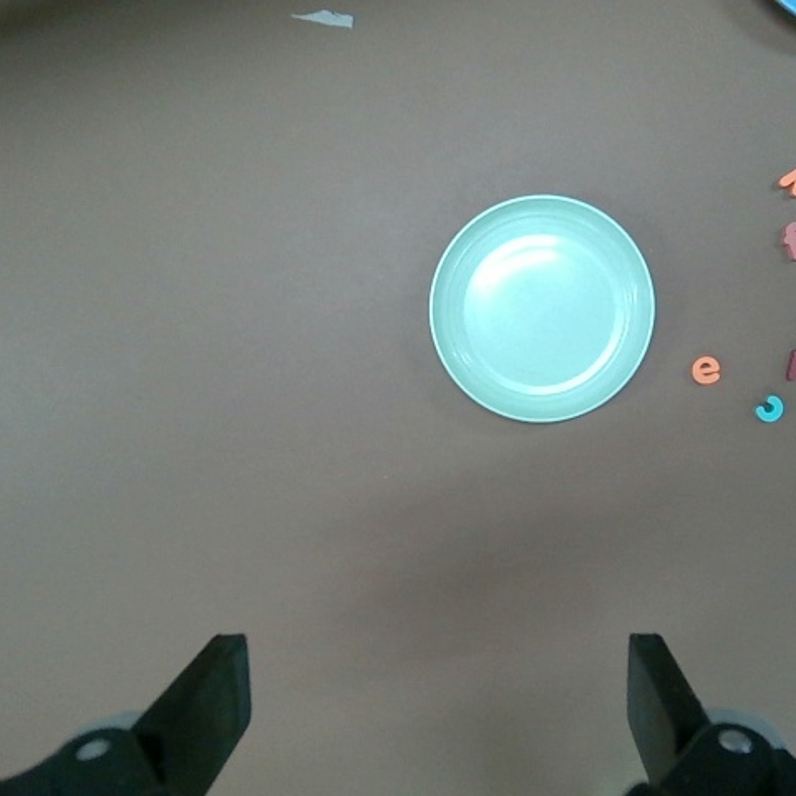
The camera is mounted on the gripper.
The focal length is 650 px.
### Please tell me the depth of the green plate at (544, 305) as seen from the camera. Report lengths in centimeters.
around 58.1cm

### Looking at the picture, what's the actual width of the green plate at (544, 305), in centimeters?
around 19.7cm

